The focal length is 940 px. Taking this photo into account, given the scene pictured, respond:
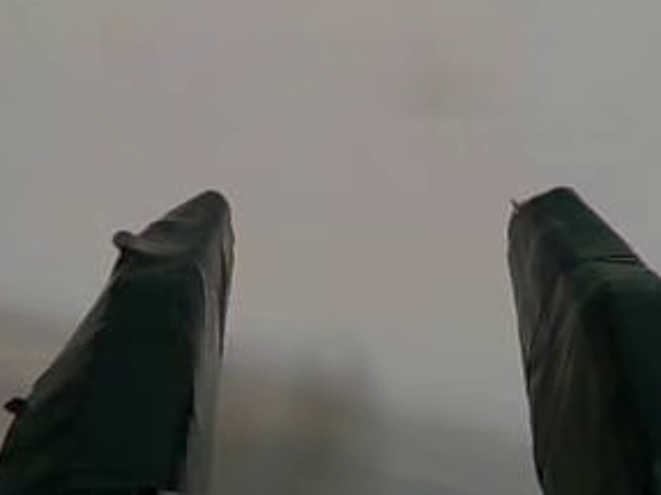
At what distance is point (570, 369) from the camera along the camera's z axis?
8.4 cm

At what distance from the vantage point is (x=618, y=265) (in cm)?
8.5

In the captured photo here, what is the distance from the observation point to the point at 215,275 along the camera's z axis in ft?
0.29

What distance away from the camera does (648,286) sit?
3.21 inches

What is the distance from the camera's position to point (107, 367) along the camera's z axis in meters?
0.07

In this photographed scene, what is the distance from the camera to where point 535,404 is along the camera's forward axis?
0.320ft

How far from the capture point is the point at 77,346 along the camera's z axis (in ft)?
0.25
